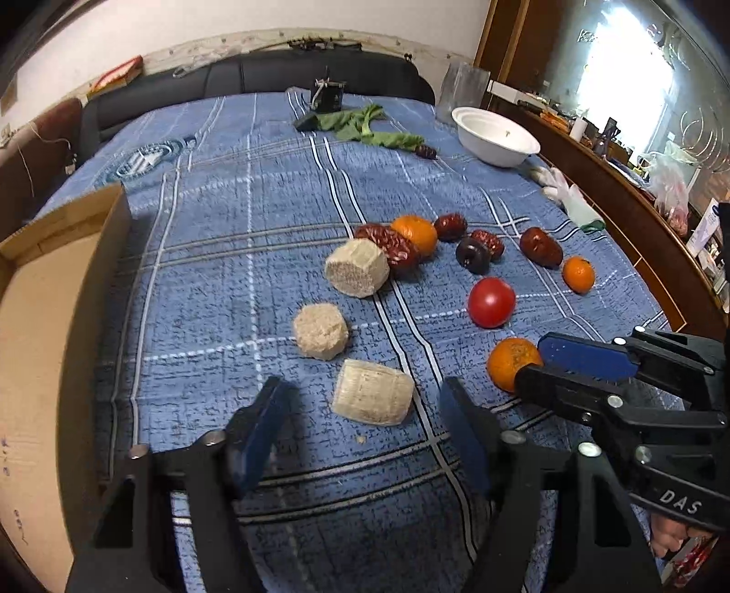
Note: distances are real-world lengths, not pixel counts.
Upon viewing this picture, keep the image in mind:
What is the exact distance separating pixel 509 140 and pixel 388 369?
46.5 cm

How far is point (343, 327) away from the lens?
132 mm

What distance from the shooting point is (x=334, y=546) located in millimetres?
80

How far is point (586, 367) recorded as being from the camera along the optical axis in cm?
10.9

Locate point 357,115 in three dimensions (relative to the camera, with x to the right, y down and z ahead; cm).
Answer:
(-0.9, -29.7, 36.3)

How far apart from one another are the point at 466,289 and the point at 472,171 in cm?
21.5

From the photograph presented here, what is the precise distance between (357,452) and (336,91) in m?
0.499

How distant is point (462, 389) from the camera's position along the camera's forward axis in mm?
102

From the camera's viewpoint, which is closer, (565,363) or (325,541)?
(325,541)

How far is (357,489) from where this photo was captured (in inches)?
3.86

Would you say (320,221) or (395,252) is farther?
(320,221)

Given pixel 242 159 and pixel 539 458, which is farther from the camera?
pixel 242 159

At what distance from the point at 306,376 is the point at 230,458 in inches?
2.56

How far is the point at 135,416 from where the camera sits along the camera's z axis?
0.095 meters

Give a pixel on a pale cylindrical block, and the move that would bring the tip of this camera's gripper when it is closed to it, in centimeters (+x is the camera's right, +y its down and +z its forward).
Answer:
(373, 398), offset (0.4, 0.1, -2.4)

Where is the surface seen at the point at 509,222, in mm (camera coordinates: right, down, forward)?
(145, -83, 243)

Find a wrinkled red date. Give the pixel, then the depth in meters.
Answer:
(390, 247), 0.162 meters

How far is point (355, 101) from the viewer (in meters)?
0.447

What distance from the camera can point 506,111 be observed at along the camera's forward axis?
781 mm
